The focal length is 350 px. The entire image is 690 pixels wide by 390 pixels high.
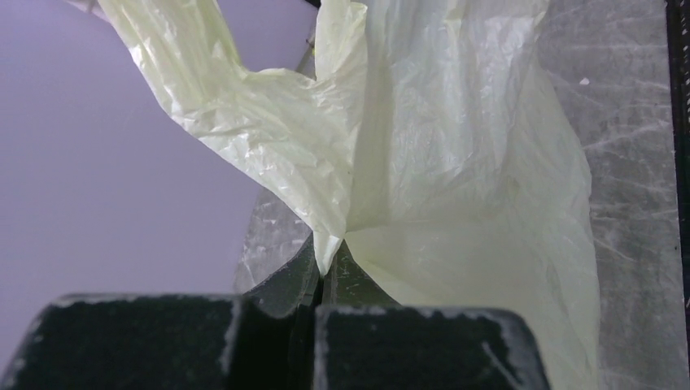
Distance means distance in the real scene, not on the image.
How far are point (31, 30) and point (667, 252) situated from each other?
2.837 ft

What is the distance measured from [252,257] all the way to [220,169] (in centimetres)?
20.3

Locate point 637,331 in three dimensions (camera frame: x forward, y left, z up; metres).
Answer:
(0.304, -0.257, -0.117)

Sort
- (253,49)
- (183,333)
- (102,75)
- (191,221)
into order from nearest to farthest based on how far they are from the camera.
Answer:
1. (183,333)
2. (102,75)
3. (191,221)
4. (253,49)

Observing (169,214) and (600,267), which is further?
(169,214)

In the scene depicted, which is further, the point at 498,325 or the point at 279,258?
the point at 279,258

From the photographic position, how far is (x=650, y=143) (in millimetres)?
346

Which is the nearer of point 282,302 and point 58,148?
point 282,302

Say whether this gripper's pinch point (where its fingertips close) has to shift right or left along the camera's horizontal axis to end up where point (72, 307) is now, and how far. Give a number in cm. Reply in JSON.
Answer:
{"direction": "left", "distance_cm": 2.0}

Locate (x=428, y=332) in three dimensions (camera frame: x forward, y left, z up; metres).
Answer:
(0.032, -0.008, -0.012)

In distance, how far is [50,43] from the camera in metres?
0.556

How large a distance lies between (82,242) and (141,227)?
0.092 m

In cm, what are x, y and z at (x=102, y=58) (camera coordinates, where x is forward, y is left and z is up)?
(60.7, 42.2, 24.4)

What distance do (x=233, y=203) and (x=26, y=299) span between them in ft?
1.217

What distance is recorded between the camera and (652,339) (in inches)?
11.62

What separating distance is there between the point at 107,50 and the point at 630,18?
2.549 feet

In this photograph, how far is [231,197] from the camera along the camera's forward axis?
2.525 ft

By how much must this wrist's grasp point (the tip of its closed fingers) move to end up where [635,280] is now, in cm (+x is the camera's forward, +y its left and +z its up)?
(16.7, -27.2, -5.9)

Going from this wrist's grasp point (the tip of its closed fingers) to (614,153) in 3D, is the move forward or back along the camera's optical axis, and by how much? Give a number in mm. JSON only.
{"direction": "forward", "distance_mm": 214}

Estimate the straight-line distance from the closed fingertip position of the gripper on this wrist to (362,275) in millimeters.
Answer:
55

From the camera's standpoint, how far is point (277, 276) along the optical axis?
0.309ft

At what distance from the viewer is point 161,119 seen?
673 millimetres

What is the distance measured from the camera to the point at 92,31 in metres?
0.596

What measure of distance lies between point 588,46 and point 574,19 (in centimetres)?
5.1

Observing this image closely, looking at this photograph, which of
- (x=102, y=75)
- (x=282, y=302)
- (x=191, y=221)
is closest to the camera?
(x=282, y=302)

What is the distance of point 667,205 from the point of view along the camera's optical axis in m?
0.320

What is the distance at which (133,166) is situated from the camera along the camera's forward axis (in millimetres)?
634
